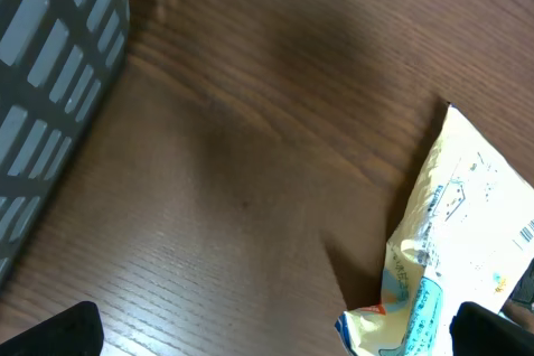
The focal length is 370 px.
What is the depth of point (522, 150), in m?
0.31
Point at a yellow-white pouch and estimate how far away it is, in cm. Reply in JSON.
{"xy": [478, 224], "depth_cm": 24.9}
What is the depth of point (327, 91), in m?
0.28
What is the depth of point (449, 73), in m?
0.30
